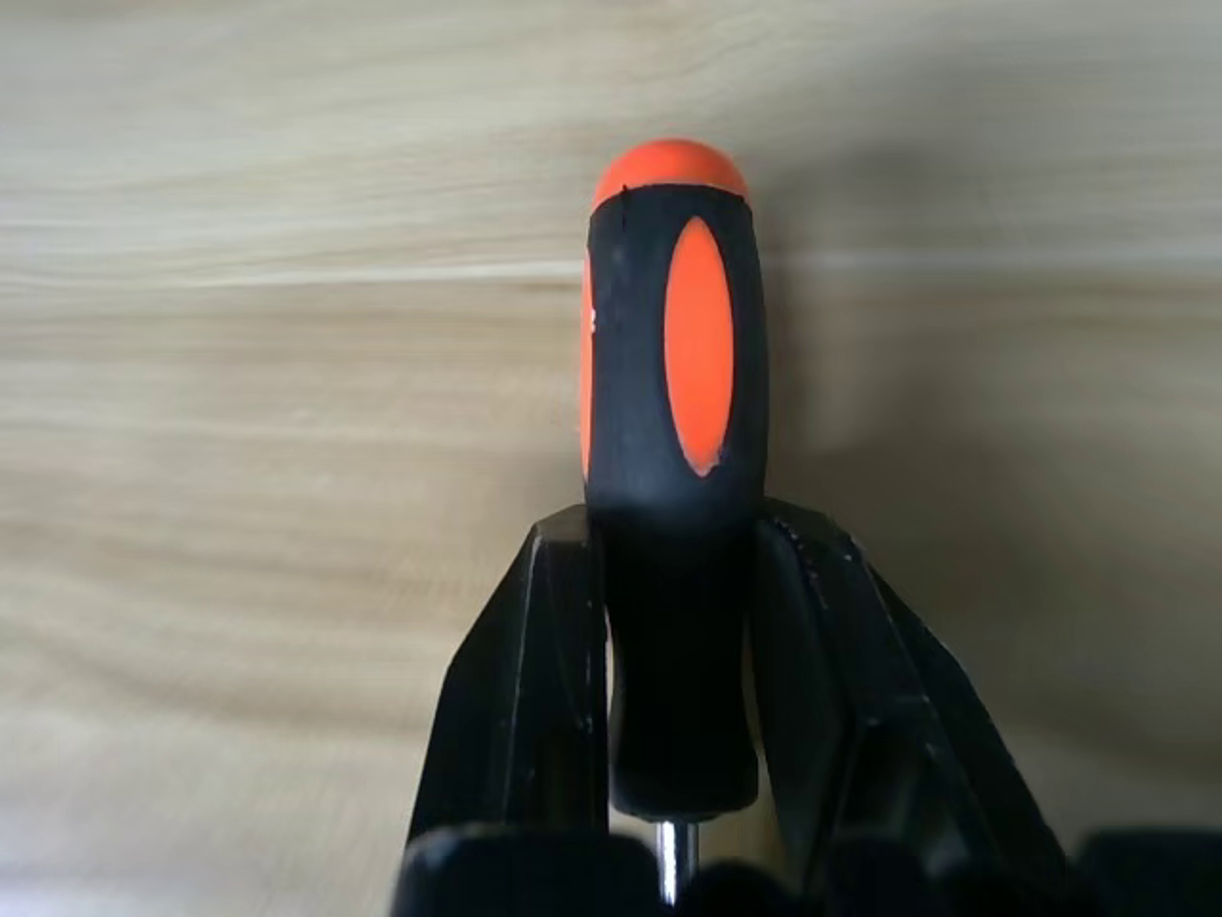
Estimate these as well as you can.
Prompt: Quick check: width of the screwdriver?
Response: 2.1cm

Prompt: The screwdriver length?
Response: 8.4cm

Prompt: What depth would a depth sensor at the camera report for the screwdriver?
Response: 8.6cm

